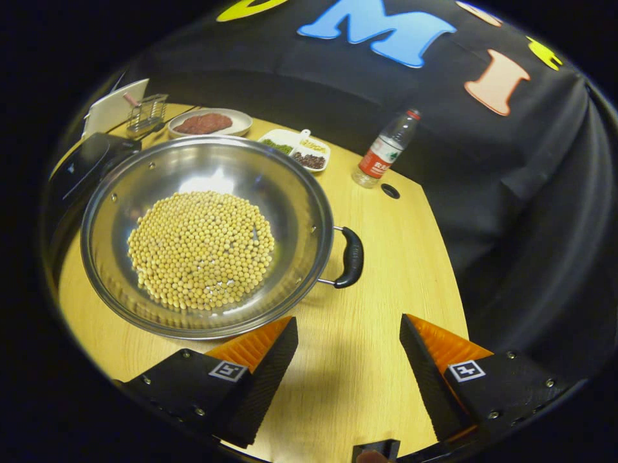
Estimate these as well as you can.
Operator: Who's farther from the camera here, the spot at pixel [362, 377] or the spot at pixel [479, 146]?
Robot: the spot at pixel [479, 146]
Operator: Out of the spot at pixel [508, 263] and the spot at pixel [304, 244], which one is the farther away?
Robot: the spot at pixel [508, 263]
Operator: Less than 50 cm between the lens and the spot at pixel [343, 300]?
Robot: yes
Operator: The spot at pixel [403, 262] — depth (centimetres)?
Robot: 31.5 cm
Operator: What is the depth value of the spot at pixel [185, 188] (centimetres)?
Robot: 25.1 cm
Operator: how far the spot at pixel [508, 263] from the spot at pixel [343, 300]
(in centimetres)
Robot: 55.2 cm
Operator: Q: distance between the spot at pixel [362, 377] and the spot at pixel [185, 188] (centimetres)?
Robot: 34.8 cm
